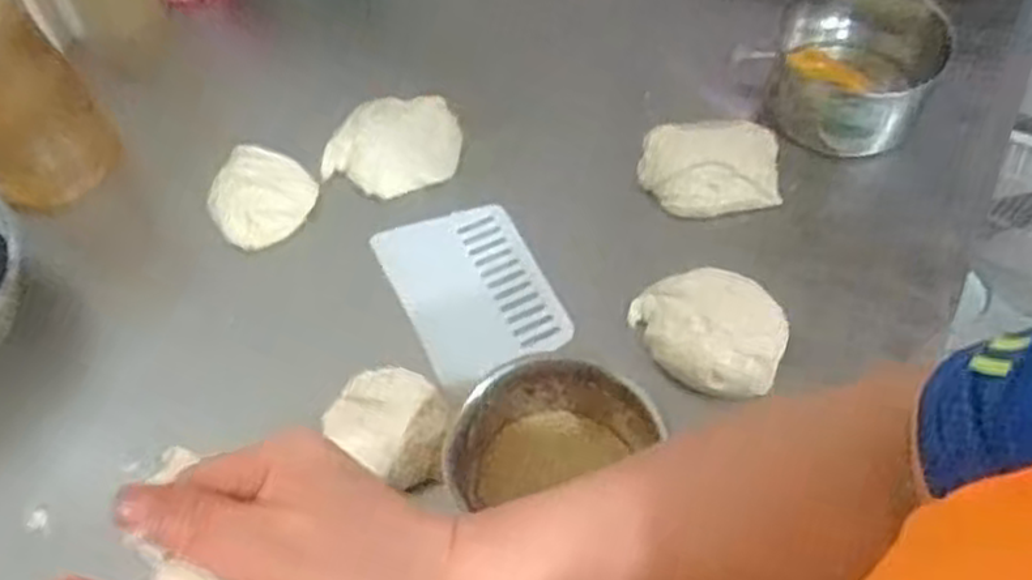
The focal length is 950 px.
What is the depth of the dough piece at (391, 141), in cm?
74.7
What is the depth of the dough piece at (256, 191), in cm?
72.3
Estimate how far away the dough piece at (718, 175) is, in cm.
73.1
